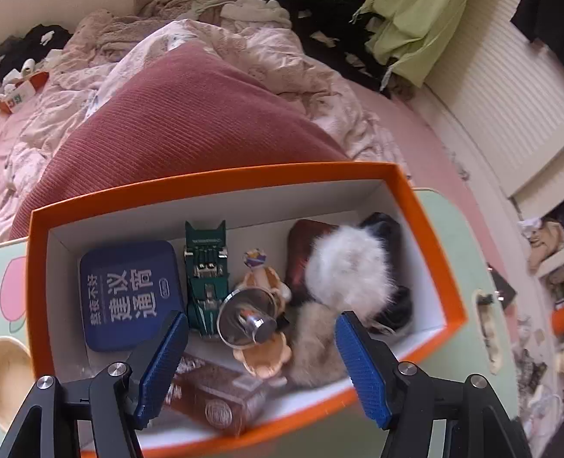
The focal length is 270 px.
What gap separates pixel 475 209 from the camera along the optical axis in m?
0.667

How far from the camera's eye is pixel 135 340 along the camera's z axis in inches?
4.89

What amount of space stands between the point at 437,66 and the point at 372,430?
109.2 centimetres

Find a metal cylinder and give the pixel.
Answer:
(251, 319)

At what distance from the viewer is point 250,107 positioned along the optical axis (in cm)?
24.2

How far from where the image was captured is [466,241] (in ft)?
0.938

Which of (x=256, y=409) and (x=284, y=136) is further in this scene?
(x=284, y=136)

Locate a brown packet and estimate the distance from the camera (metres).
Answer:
(218, 399), 0.096 metres

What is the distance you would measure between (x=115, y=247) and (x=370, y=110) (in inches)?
29.67

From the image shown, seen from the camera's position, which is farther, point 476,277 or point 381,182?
point 476,277

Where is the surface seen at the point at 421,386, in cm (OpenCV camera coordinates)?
(4.4, 4.7, 6.3)

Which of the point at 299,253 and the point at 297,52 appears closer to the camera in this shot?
the point at 299,253

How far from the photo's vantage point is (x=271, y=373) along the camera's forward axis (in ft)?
0.412

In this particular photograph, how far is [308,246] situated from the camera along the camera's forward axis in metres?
0.178

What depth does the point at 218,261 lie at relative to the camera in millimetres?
158

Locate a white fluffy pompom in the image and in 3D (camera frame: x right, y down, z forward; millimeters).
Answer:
[348,273], at (36, 24, 139)

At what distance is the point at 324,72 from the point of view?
67.6 cm

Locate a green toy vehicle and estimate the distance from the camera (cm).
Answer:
(206, 278), 15.2 cm

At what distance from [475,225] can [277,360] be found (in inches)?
30.19

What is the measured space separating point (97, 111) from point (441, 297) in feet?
1.149

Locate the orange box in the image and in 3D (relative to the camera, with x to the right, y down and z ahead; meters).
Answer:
(430, 235), at (0.105, 0.003, 0.167)

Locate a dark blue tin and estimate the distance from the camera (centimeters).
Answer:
(129,295), 13.7 centimeters

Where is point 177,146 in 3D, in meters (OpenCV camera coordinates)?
(-0.086, -0.070, 0.202)
